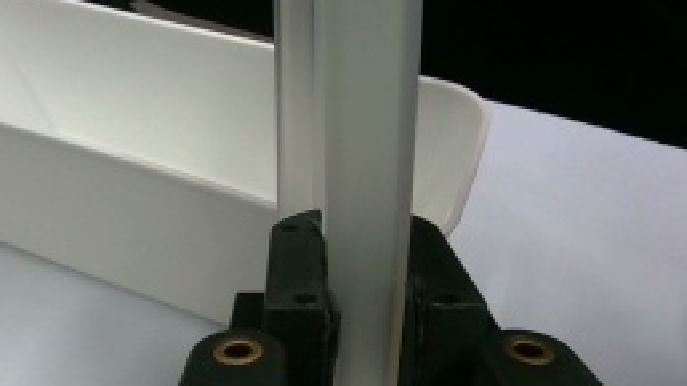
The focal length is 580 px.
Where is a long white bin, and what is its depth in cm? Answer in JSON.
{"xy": [89, 150], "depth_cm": 20.9}
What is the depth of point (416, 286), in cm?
8.1
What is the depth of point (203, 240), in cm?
22.0
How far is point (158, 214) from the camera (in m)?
0.220
